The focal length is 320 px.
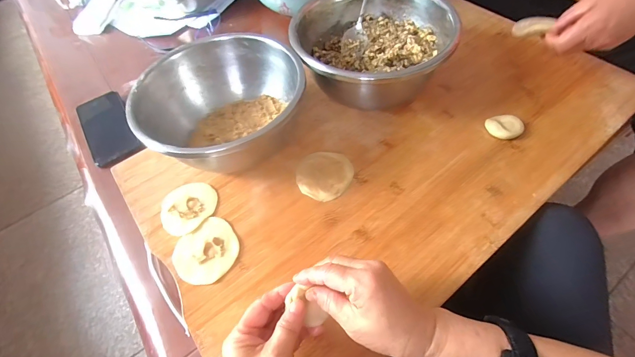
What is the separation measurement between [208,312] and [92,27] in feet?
2.446

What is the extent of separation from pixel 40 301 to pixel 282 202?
2.802 feet

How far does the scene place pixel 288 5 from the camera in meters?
0.651

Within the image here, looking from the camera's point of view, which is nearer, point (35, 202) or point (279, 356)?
point (279, 356)

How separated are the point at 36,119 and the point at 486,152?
1.612 metres

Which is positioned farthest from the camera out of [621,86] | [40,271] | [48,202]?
[48,202]

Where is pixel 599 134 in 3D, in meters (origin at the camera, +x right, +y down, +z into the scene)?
(0.402, -0.063, 0.447)

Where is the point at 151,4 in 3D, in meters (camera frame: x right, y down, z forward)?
(-0.386, -0.407, 0.755)

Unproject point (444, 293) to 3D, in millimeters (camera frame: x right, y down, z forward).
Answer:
(141, 127, 355)

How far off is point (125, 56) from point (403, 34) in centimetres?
57.7

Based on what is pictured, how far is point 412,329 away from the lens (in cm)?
26.2

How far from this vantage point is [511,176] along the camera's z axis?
42.4 cm

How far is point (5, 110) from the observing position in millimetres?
1324

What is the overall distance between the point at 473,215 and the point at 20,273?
1156 millimetres

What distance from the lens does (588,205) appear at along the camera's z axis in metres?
0.639

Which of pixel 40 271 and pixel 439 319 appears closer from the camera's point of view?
pixel 439 319

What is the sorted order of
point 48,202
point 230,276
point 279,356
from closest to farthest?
point 279,356 < point 230,276 < point 48,202

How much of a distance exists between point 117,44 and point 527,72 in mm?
828

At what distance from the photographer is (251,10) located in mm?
752

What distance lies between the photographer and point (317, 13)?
20.18 inches

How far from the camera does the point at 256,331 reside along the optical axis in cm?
28.9

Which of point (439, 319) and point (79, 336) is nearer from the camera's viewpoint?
point (439, 319)

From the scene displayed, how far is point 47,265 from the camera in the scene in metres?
0.917
